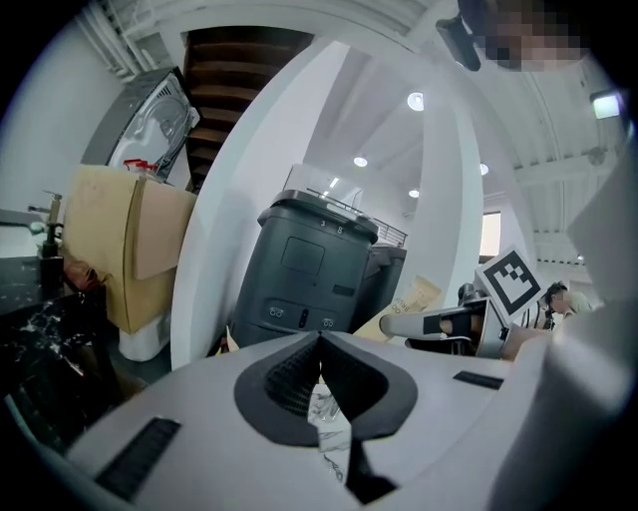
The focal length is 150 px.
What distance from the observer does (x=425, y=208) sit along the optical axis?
0.582 meters

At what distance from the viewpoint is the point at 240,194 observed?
57.0 centimetres

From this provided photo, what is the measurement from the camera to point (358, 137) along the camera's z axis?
4.242 metres

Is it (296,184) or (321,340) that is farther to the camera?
(296,184)

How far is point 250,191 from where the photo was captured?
0.679 m

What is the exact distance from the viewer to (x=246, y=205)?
2.303 ft

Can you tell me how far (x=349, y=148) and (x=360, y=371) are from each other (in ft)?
20.417

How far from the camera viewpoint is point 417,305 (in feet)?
0.554

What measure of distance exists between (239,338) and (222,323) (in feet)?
1.275

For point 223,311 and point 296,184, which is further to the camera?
point 296,184

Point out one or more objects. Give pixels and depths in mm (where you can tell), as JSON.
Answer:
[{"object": "dark grey machine", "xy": [314, 269], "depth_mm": 606}, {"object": "cardboard box", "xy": [120, 249]}, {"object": "white column", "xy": [224, 230], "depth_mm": 539}]

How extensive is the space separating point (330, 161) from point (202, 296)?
19.443 feet

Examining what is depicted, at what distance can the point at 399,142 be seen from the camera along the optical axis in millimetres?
3979

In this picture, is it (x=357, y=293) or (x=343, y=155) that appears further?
(x=343, y=155)

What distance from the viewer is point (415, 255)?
1.908 feet

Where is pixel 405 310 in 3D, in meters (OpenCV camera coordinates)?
(0.114, 0.072, 0.175)

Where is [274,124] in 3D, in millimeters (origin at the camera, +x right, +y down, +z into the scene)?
(-206, -630, 567)

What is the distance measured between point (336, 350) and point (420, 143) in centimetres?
621.8
